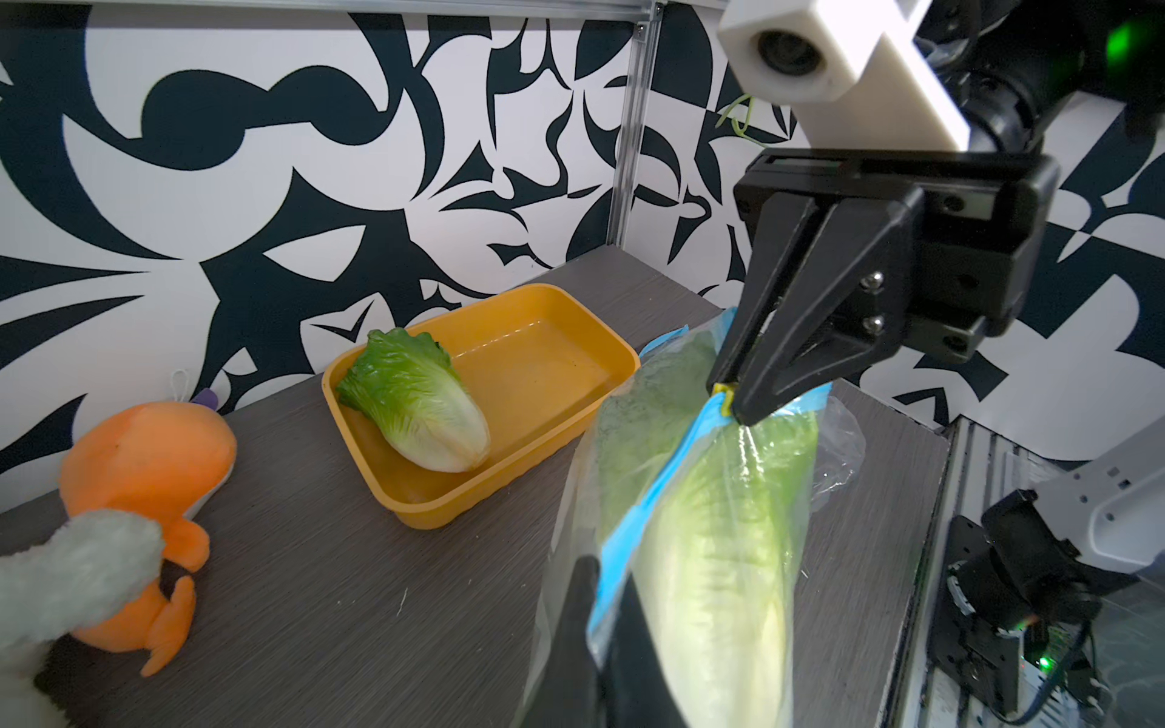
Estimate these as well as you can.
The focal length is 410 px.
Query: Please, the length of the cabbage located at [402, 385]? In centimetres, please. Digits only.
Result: 17
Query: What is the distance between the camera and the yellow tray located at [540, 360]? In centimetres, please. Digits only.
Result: 62
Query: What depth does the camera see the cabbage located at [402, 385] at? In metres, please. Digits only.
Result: 0.44
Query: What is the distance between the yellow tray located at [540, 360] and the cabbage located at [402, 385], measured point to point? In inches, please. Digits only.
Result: 9
